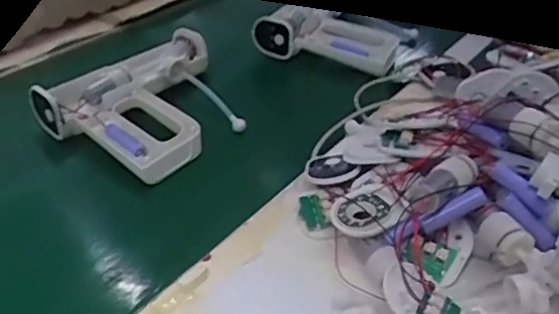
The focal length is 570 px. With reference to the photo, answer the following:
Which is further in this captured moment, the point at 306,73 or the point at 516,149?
the point at 306,73

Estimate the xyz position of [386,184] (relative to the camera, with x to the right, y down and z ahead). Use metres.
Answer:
(0.086, 0.022, 0.462)

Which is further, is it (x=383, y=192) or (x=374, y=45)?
(x=374, y=45)

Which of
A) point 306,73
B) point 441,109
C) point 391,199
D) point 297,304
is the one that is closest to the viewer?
point 297,304

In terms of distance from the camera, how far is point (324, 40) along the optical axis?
72.4 cm

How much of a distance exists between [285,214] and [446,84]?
0.27 meters

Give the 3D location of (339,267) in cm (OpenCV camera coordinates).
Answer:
(4.5, 8.3, 43.2)

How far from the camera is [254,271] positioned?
0.43m

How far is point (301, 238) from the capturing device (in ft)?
1.50

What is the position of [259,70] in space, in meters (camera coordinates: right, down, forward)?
(-0.027, -0.118, 0.785)

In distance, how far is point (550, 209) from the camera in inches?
16.14

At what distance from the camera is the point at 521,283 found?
388 millimetres

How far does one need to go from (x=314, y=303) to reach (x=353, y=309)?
3.1 cm

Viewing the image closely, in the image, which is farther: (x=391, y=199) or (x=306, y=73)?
(x=306, y=73)

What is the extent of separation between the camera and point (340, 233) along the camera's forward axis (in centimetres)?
44.6

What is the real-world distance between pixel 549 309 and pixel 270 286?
19.0 centimetres

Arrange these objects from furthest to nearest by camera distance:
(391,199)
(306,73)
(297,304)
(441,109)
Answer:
(306,73) > (441,109) > (391,199) > (297,304)

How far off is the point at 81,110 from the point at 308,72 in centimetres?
28.0

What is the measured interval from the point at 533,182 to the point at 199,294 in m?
0.25

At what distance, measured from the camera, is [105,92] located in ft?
2.04

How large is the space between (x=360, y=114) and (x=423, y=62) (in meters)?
0.14

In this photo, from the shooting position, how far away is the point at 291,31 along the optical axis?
2.415 ft

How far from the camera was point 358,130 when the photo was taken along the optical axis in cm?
57.6
